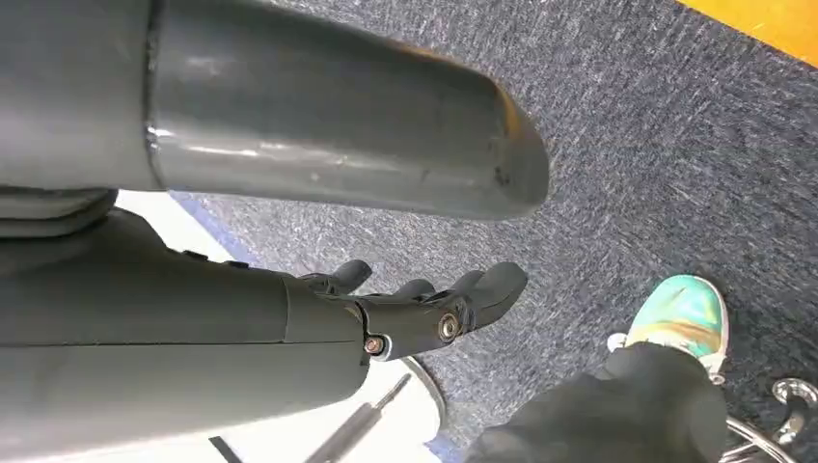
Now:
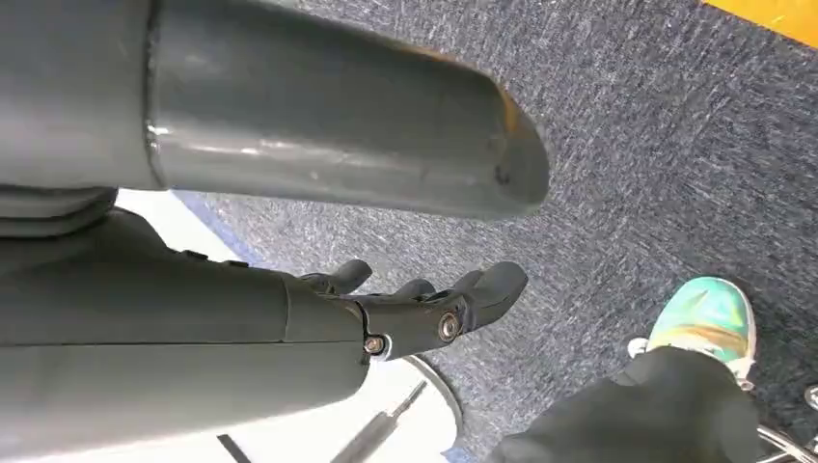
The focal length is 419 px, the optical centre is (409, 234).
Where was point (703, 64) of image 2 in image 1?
[686, 67]
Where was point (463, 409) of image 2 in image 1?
[446, 401]
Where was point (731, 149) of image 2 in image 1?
[711, 152]
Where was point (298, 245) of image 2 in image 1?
[285, 237]
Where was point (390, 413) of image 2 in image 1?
[374, 404]
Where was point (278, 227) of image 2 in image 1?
[264, 218]
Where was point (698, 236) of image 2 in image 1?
[677, 235]
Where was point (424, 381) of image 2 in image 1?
[409, 373]
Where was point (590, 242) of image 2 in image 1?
[574, 239]
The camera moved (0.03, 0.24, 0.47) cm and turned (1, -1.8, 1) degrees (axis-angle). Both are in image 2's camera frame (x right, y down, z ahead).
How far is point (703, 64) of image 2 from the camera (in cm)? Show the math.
In image 1: (686, 67)
Lens distortion: small
Without the rotation = (686, 67) rotated by (-1, 1.8, -1) degrees = (700, 67)
Shift in x = 700 - 703 = -3 px, too small to triangulate
Estimated depth ≈ 49.0 cm
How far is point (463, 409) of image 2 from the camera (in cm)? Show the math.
In image 1: (446, 401)
Lens distortion: small
Without the rotation = (446, 401) rotated by (-1, 1.8, -1) degrees = (463, 409)
Shift in x = 463 - 463 = 0 px, too small to triangulate
Estimated depth ≈ 103.7 cm
